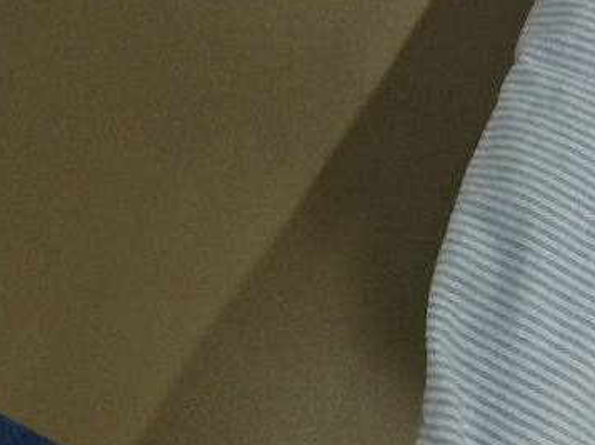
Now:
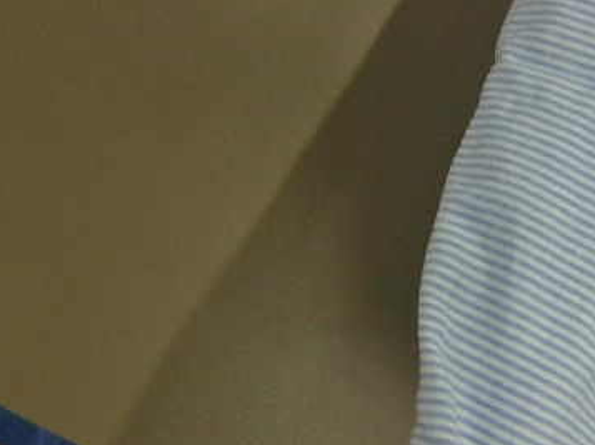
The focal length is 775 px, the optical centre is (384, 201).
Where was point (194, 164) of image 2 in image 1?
[214, 177]
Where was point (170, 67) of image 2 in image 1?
[191, 78]
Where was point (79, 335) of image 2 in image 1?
[97, 353]
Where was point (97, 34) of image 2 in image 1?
[116, 45]
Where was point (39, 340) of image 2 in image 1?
[57, 358]
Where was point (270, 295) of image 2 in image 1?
[292, 311]
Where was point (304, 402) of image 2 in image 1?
[326, 420]
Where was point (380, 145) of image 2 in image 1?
[405, 158]
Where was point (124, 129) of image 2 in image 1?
[143, 142]
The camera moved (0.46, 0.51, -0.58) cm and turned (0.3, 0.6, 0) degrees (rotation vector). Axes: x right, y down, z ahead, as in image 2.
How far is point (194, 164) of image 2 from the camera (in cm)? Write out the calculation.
In image 1: (214, 177)
Lens distortion: small
With the camera's turn undone = (214, 177) rotated by (-0.3, -0.6, 0) degrees = (205, 181)
Parallax in y = 181 − 164 = 17 px
Pixels from centre = 181 − 201 = -20 px
Depth = (focal length × move down − pixels from centre × move ahead) / parallax = (775 × 0.51 − (-20) × (-0.58)) / 17 = (395.25 − 11.6) / 17 = 383.65 / 17 = 22.6 cm
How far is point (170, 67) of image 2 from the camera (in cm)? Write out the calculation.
In image 1: (191, 78)
Lens distortion: small
With the camera's turn undone = (191, 78) rotated by (-0.3, -0.6, 0) degrees = (183, 82)
Parallax in y = 82 − 67 = 15 px
Pixels from centre = 82 − 201 = -119 px
Depth = (focal length × move down − pixels from centre × move ahead) / parallax = (775 × 0.51 − (-119) × (-0.58)) / 15 = (395.25 − 69.02) / 15 = 326.23 / 15 = 21.7 cm
